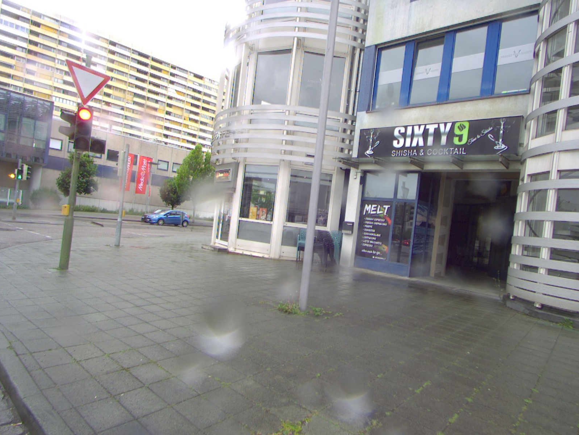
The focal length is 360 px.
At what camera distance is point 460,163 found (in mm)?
9163

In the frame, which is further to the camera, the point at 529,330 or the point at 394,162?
the point at 394,162

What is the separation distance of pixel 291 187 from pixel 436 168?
484cm

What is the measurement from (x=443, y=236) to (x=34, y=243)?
42.2 ft

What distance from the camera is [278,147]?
39.7 feet

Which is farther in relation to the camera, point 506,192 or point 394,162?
point 506,192

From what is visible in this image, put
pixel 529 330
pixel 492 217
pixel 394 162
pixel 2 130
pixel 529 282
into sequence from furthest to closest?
pixel 2 130 > pixel 492 217 > pixel 394 162 > pixel 529 282 > pixel 529 330

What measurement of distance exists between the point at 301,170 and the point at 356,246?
3.17 metres

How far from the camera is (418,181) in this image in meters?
10.5

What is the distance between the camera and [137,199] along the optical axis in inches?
2187

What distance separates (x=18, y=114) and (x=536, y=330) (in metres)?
49.8

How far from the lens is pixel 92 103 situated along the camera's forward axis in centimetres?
734

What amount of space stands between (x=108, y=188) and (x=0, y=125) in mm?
15366

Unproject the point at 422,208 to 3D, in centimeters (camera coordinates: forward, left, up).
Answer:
(1073, -405, 27)

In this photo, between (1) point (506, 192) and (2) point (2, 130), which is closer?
(1) point (506, 192)

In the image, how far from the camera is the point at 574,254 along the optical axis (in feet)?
23.0

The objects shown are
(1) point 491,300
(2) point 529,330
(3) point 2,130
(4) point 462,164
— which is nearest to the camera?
(2) point 529,330

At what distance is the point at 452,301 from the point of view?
7.40 meters

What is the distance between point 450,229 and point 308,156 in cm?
555

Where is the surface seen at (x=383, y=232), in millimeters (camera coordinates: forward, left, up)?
(11097, -2960, -445)

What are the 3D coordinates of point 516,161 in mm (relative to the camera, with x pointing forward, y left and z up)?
(8670, -5599, 1324)

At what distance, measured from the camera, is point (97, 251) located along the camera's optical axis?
10.7 m

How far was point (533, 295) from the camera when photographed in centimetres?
665
